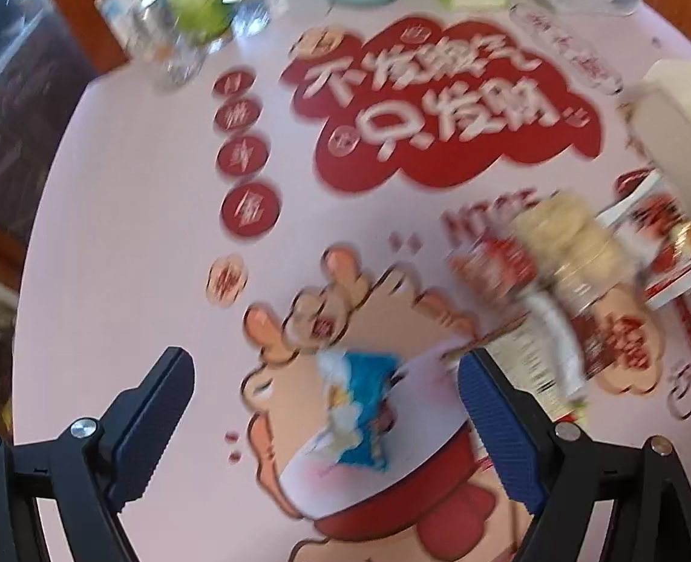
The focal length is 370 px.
Taking depth into account, what's the distance between the small blue snack packet @ 360,406 and the point at 311,99? Use inches. Format: JSON
Answer: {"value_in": 11.9}
Pick the nearer of the point at 58,367 and the small blue snack packet @ 360,406. Format: JSON
Answer: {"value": "small blue snack packet @ 360,406"}
Where along the depth axis is the point at 311,99, counting from the camera? Use inches. Format: JSON
Answer: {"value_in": 14.0}
